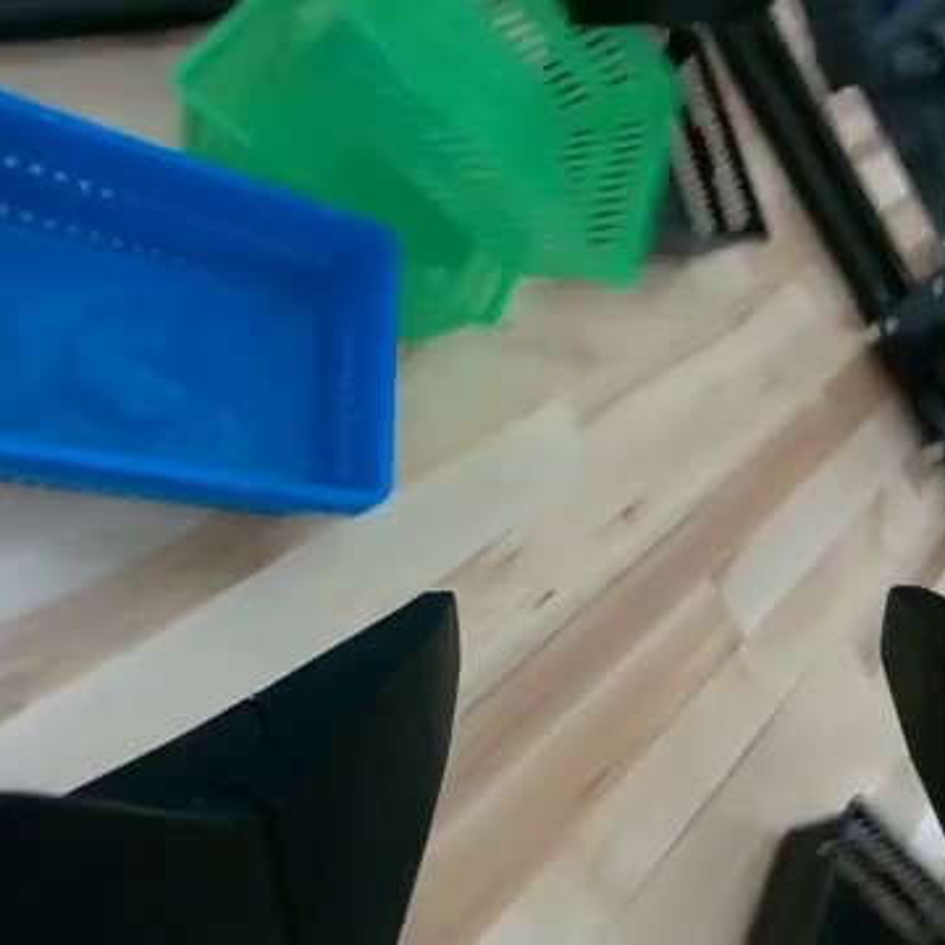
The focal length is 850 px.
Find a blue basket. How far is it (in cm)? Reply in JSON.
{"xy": [122, 329], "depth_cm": 31.8}
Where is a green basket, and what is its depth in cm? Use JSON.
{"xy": [513, 106], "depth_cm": 40.5}
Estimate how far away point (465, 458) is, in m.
0.42
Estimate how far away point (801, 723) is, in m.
0.51
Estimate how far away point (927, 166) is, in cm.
272.6
